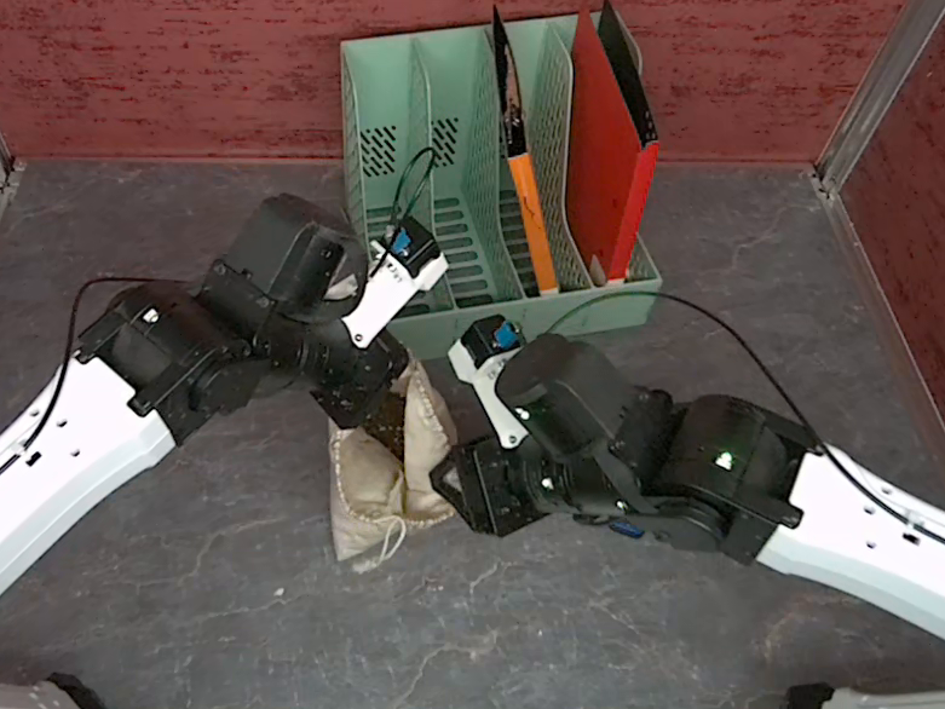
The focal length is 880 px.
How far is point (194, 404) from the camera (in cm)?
48.3
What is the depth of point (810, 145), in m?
1.25
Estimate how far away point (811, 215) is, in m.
1.19
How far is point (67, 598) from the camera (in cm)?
86.0
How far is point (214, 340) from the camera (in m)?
0.48
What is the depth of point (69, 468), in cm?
44.3
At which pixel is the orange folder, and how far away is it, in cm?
(506, 64), 90.2 cm
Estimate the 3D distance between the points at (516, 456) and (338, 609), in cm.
34.2
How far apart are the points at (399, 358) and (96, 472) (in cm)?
23.1
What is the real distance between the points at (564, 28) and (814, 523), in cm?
68.0
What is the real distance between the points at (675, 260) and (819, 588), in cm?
42.2
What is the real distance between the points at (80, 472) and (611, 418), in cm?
29.8
